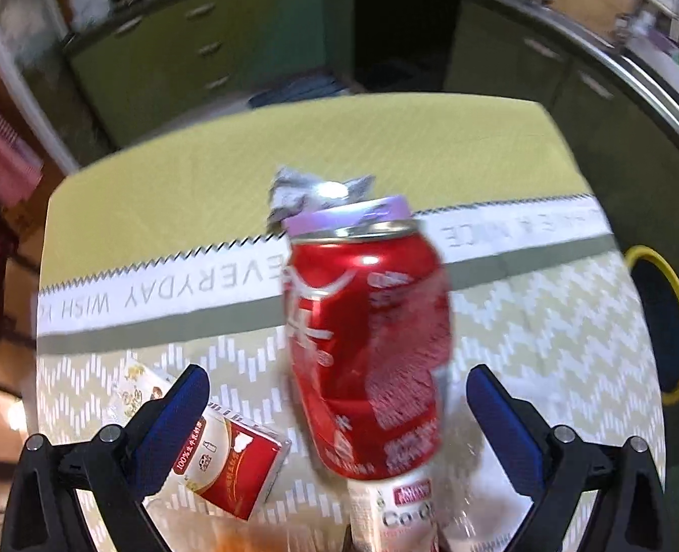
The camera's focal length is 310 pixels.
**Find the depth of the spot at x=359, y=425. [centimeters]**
10.7

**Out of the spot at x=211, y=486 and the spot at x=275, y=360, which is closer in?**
spot at x=211, y=486

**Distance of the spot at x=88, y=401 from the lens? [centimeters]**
17.0

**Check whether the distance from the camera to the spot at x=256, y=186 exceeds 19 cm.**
Yep.

